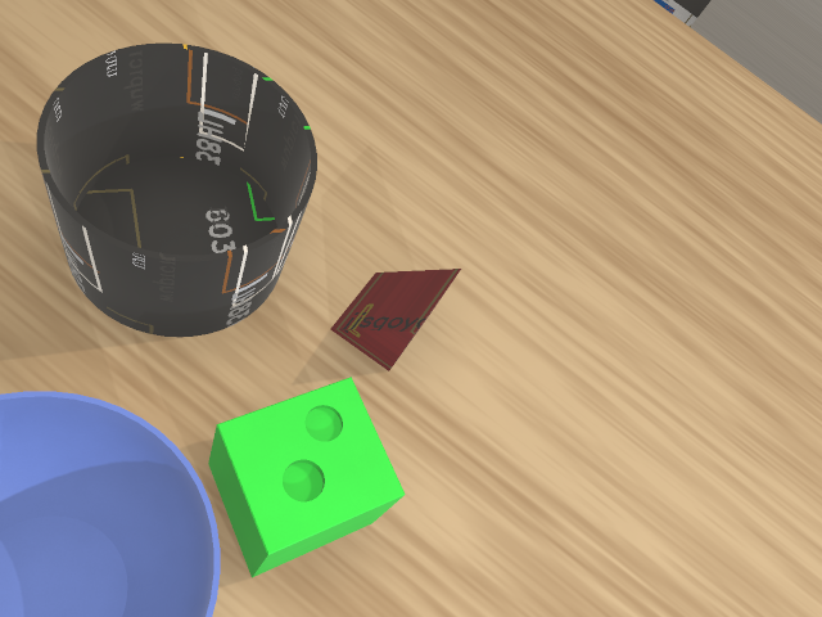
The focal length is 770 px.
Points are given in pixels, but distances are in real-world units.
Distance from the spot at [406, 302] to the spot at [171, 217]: 13.8 cm
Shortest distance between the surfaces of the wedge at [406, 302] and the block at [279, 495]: 4.4 cm
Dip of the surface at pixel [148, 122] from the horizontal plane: 87 deg
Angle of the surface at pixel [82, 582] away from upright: 90 deg
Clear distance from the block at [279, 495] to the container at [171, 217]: 6.2 cm
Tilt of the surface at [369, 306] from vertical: 38 deg
